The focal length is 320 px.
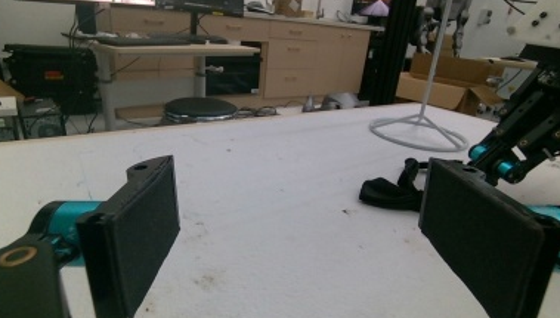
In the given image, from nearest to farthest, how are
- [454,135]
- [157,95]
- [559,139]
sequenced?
[559,139]
[454,135]
[157,95]

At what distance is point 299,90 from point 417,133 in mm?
2047

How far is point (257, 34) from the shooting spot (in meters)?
2.158

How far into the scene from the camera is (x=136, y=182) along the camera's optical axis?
7.6 centimetres

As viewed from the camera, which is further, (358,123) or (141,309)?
(358,123)

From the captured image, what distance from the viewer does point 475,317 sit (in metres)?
0.180

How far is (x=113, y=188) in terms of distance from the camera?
268 millimetres

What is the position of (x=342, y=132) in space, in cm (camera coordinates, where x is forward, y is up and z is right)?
(52.9, 4.3, 10.1)

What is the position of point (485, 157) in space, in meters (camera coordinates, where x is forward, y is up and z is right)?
(0.303, 0.001, 0.190)

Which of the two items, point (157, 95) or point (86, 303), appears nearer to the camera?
point (86, 303)

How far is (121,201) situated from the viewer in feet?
0.218

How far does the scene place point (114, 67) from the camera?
5.422ft

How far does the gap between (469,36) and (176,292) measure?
386.2 centimetres

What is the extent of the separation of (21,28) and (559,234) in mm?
2841

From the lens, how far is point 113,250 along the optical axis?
6.2 cm

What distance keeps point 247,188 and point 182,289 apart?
13.5 cm

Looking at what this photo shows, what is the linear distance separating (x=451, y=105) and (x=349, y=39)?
3.644 feet

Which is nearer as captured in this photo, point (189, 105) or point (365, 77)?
point (189, 105)

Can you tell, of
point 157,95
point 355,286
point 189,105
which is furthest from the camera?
point 157,95

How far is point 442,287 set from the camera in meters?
0.200

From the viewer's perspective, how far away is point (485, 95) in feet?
6.140

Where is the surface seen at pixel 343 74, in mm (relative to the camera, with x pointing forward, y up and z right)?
(2772, 722, 541)

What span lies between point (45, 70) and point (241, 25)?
49.14 inches
